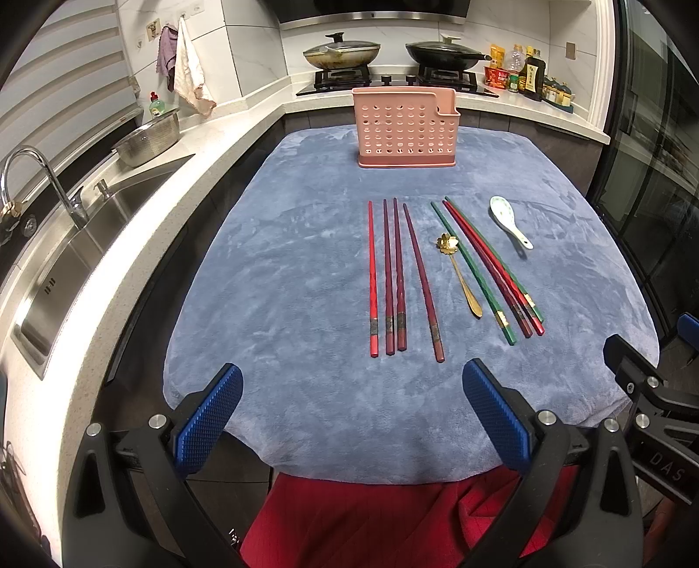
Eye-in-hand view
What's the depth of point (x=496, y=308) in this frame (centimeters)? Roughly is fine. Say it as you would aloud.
twenty-six centimetres
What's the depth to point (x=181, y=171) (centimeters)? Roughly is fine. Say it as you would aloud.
forty-five centimetres
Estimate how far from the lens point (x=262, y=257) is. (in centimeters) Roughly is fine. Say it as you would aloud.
thirty-five centimetres
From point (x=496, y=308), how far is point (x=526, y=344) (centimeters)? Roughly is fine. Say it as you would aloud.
five centimetres
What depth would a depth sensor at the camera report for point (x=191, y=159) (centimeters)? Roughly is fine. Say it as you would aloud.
forty-nine centimetres
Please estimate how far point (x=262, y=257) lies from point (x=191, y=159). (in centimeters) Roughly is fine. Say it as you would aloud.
thirty-eight centimetres
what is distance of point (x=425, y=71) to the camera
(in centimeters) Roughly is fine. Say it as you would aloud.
eighty-one centimetres
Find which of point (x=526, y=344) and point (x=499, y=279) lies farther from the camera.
point (x=499, y=279)
